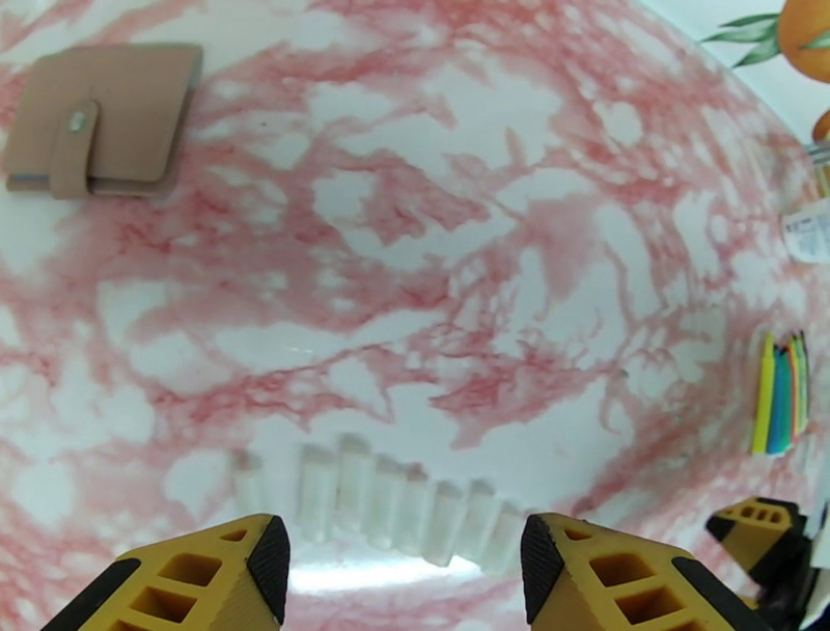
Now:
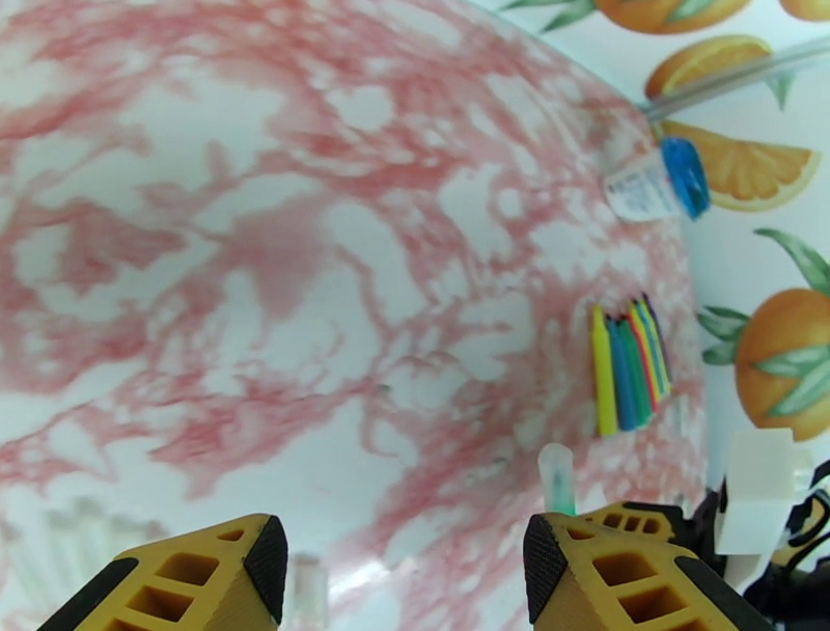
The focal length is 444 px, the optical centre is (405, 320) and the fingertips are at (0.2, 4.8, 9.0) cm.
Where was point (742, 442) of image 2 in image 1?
out of view
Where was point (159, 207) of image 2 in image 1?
[464, 176]
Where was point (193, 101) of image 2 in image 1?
[488, 86]
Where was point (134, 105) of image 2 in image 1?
[434, 77]
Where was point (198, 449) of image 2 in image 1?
[475, 402]
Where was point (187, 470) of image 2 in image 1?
[461, 420]
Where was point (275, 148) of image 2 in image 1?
[559, 146]
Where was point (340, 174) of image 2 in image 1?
[607, 180]
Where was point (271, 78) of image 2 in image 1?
[549, 80]
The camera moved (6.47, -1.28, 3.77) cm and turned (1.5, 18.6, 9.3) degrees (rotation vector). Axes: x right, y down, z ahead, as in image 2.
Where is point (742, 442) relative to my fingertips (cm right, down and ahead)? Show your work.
Match in image 1: out of view, so can't triangulate
Depth: about 13.0 cm
Right of the camera: about 13.6 cm
Down from the camera: about 4.9 cm
Offset = (right, down, depth) - fingertips = (13.6, 4.9, 13.0) - (0.2, 4.8, 9.0) = (13.4, 0.1, 4.0) cm
Between the fingers? no
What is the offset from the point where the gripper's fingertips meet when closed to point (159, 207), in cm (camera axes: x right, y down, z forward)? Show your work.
Match in image 1: (464, 176)
Lens distortion: too large to triangulate
Depth: about 17.8 cm
Right of the camera: about -11.6 cm
Down from the camera: about -5.3 cm
Offset = (right, down, depth) - fingertips = (-11.6, -5.3, 17.8) - (0.2, 4.8, 9.0) = (-11.8, -10.1, 8.8) cm
Between the fingers? no
